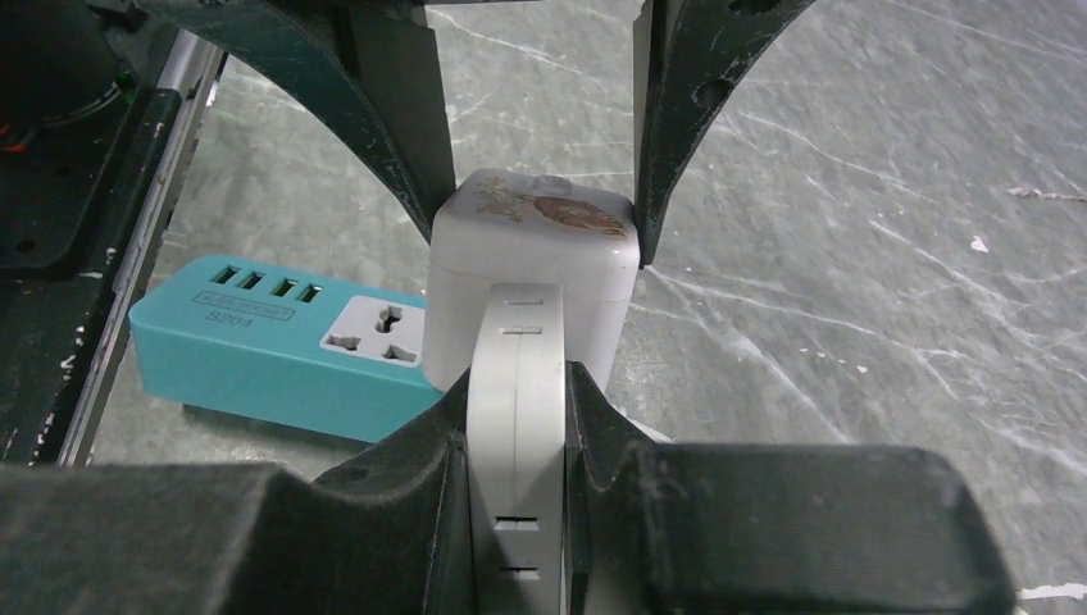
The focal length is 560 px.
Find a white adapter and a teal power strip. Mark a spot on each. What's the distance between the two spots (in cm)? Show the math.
White adapter: at (530, 229), depth ≈ 14.9 cm
Teal power strip: at (277, 345), depth ≈ 18.1 cm
Gap across the image ≈ 9.0 cm
Depth gap = 18.1 − 14.9 = 3.2 cm
Total distance = √(gap across the image² + depth gap²) = √(9.0² + 3.2²) = 9.6 cm
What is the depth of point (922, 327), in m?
0.288
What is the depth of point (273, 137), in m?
0.283
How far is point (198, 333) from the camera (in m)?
0.179
